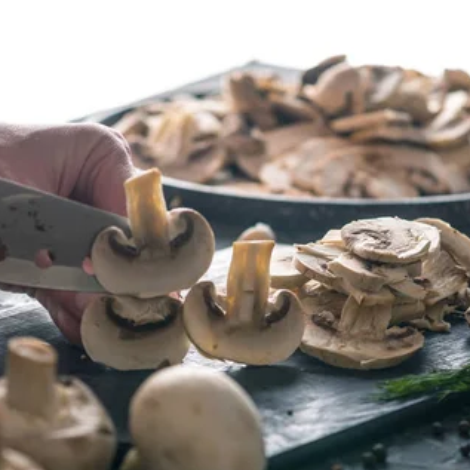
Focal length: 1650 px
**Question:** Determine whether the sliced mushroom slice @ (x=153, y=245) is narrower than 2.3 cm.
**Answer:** No

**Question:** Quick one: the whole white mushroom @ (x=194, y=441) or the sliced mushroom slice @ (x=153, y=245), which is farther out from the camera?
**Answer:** sliced mushroom slice

